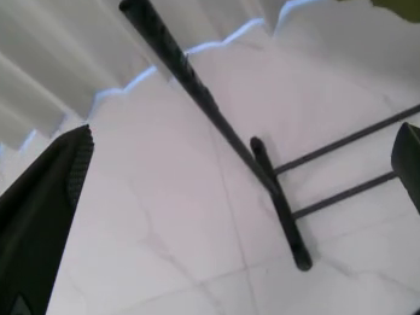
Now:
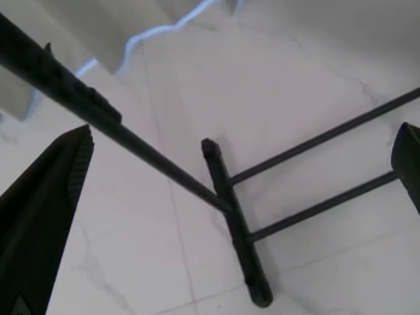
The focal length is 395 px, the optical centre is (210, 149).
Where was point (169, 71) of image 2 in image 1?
[218, 81]
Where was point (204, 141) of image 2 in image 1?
[252, 139]
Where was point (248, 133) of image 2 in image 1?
[288, 133]
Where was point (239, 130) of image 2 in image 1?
[281, 131]
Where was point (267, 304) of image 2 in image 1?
[308, 268]
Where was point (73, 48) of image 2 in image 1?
[134, 57]
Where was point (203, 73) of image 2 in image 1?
[248, 83]
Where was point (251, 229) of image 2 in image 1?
[293, 210]
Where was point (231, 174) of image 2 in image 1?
[275, 166]
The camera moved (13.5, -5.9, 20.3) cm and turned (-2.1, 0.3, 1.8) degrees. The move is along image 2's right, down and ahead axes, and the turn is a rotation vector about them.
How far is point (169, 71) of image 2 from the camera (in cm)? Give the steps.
In image 1: (218, 81)
Lens distortion: small
Without the rotation = (218, 81) rotated by (2.1, -0.3, -1.8) degrees = (214, 66)
Disparity in x = 214 − 169 = 45 px
Pixels from centre = 214 − 210 = 4 px
Depth = (focal length × move right − pixels from centre × move ahead) / disparity = (395 × 13.5 − 4 × 20.3) / 45 = (5332.5 − 81.2) / 45 = 5251.3 / 45 = 116.7 cm
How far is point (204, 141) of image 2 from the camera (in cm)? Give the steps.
In image 1: (252, 139)
Lens distortion: small
Without the rotation = (252, 139) rotated by (2.1, -0.3, -1.8) degrees = (249, 123)
Disparity in x = 249 − 204 = 45 px
Pixels from centre = 249 − 210 = 39 px
Depth = (focal length × move right − pixels from centre × move ahead) / disparity = (395 × 13.5 − 39 × 20.3) / 45 = (5332.5 − 791.7) / 45 = 4540.8 / 45 = 100.9 cm
